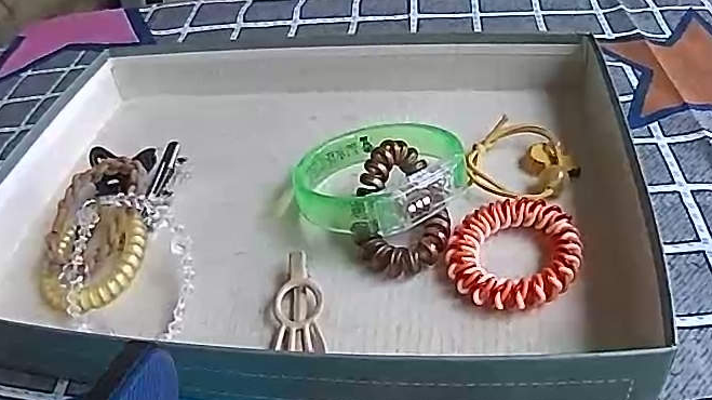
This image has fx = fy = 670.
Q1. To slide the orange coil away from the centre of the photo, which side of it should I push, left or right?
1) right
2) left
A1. 2

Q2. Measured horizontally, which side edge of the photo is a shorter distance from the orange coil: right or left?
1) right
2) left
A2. 1

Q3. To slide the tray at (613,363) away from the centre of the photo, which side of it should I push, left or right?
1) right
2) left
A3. 2

